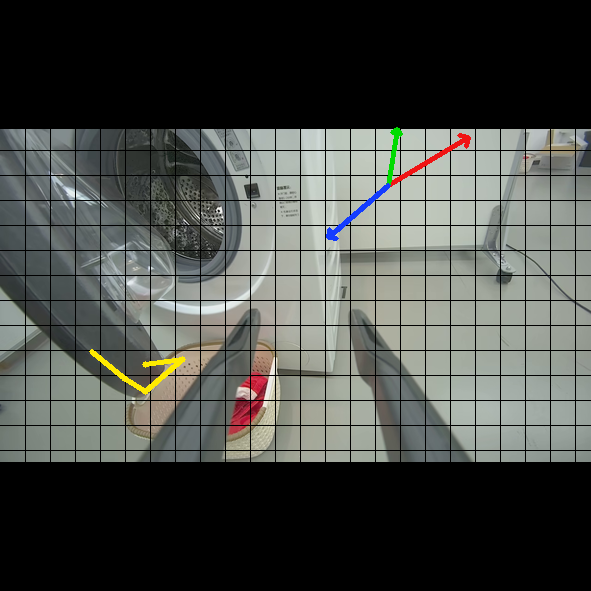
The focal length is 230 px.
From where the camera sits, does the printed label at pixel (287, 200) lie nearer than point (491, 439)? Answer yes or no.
Yes

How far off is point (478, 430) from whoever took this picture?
About 417 mm

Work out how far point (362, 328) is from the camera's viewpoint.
About 87 mm

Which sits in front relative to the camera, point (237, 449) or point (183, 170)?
Point (237, 449)

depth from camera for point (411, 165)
About 765 mm

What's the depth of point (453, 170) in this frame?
About 748 mm

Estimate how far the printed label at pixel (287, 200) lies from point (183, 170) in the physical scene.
About 531 mm

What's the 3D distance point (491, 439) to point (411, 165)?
About 802 mm

